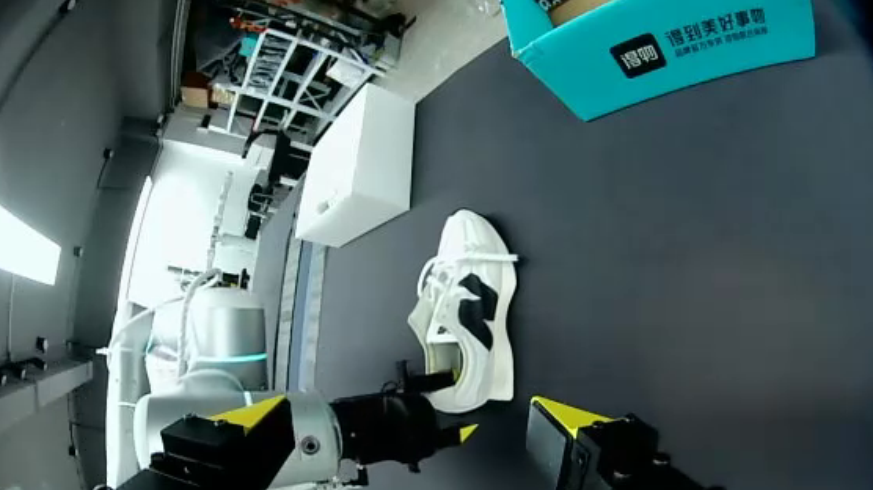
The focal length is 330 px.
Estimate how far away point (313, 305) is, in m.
1.112
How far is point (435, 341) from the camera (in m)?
0.415
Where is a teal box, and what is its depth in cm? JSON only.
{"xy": [599, 49], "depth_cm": 23.8}
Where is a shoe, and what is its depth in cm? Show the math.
Position in the image: (467, 288)
Endpoints: (414, 309), (506, 312)
Apparent size = √((506 - 414)² + (312 - 309)²) = 92 px
Physical size ≈ 12.5 cm
Depth = focal length · physical size / apparent size = 330 · 12.5 / 92 = 44.8 cm
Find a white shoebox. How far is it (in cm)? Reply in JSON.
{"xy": [358, 179], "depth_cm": 61.9}
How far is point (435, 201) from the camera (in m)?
0.623
